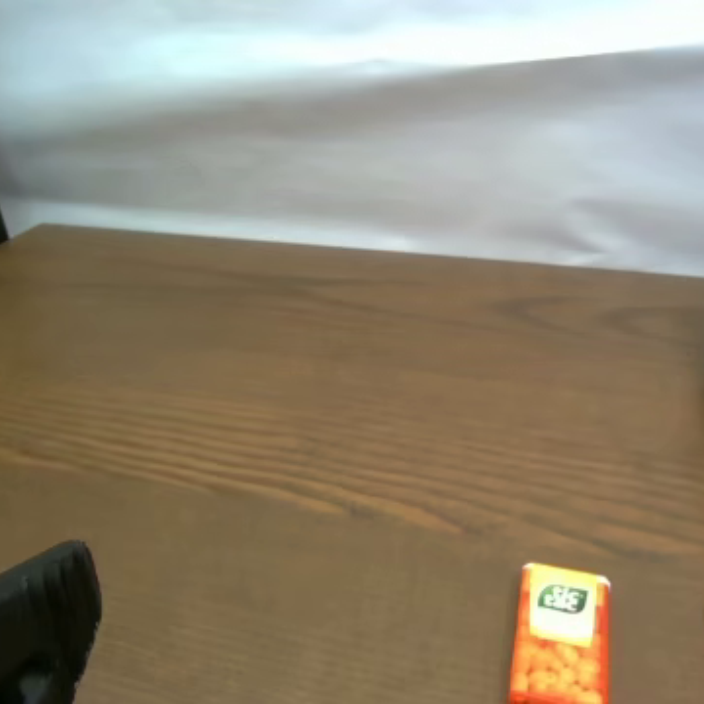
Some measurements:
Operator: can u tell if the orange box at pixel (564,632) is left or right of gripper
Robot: right
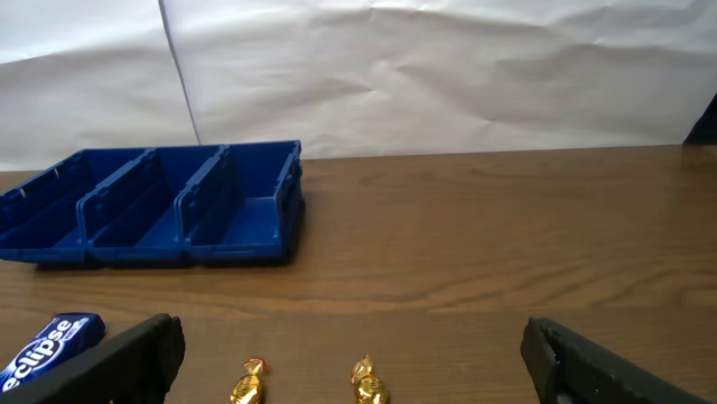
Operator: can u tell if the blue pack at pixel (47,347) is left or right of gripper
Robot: left
